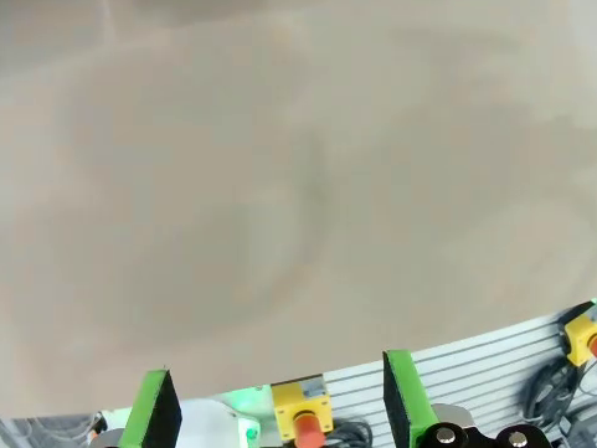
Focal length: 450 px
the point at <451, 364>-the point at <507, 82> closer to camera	point at <507, 82>
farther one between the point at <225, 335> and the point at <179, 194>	point at <225, 335>
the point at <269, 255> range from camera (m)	0.358
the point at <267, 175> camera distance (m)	0.332
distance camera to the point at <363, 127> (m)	0.330
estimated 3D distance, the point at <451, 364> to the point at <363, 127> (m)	0.459
